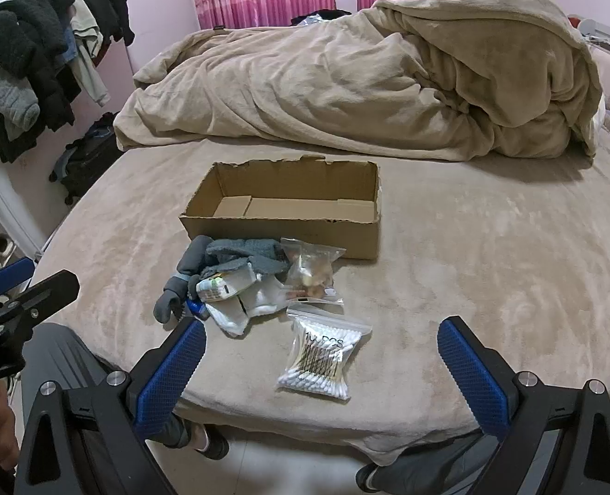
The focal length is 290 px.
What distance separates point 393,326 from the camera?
~293 mm

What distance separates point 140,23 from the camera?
~1416 mm

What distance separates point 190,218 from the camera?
~339 mm

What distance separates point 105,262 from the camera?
~404 mm

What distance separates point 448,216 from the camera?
~384 mm

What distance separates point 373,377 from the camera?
~265 mm

